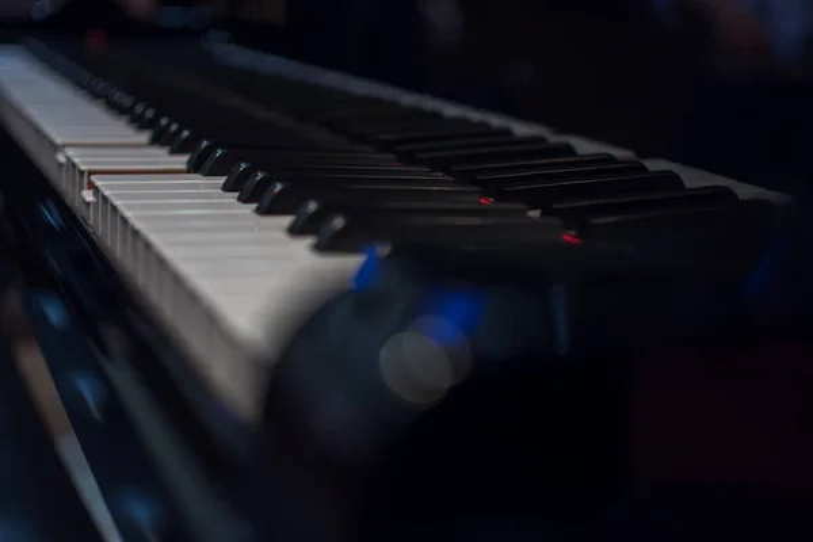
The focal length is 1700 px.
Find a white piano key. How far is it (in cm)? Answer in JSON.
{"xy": [111, 167], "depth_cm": 67.4}
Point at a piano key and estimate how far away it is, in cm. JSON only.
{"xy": [432, 232], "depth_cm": 52.8}
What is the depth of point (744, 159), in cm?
63.5
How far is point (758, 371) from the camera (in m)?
0.50
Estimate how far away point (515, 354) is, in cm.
44.6
